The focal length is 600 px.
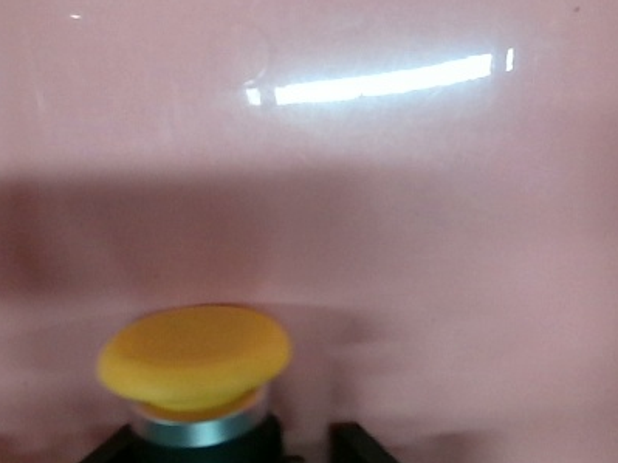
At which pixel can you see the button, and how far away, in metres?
[195, 395], 0.117 metres

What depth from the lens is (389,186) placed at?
0.464 feet

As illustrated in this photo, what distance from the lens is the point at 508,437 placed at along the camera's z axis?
15.2cm

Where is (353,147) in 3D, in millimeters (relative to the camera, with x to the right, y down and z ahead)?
(10, -19, 140)

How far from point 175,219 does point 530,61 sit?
9.0cm

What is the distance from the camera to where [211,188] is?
0.140 m

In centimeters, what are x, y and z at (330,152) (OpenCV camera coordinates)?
(0.5, -1.8, 14.0)

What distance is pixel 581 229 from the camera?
144mm

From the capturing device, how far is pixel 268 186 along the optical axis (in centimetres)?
14.0

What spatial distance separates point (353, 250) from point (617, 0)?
82 millimetres

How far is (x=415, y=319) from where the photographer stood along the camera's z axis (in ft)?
0.482

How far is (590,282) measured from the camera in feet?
0.480

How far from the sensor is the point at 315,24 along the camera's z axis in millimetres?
135

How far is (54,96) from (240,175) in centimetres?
4.7
